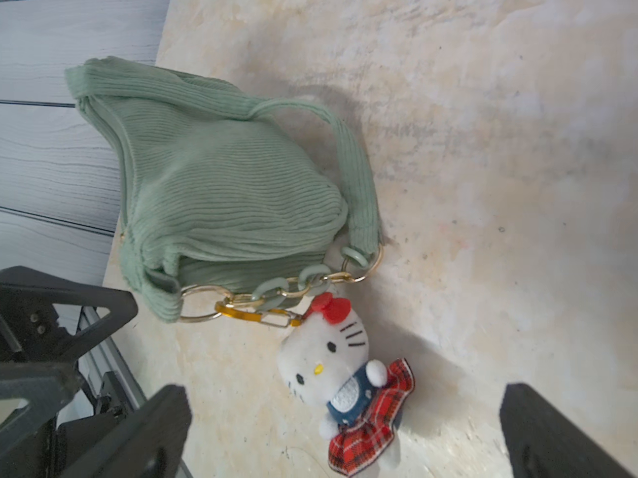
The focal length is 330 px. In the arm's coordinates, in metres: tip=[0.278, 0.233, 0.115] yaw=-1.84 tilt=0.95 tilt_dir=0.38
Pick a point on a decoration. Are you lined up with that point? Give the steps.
Decoration: at (327, 357)
Going straight down, the gripper lands at: (475, 344)
Error right in the picture ≈ -0.060 m
Error up in the picture ≈ -0.006 m
Picture right, in the arm's axes = (cos(yaw), sin(yaw)) = (cos(-1.84), sin(-1.84)) = (-0.266, -0.964)
Picture up, in the arm's axes = (-sin(yaw), cos(yaw)) = (0.964, -0.266)
Move = error right * picture right + error up * picture up = -0.060 * (-0.266, -0.964) + (-0.006) * (0.964, -0.266) = (0.010, 0.059) m
Target = tip + move = (0.278, 0.233) + (0.010, 0.059) = (0.288, 0.292) m
Length of the move = sqrt(0.010^2 + 0.059^2) = 0.060 m
Lined up (within 0.02 m)? 0.060 >= 0.02, so no
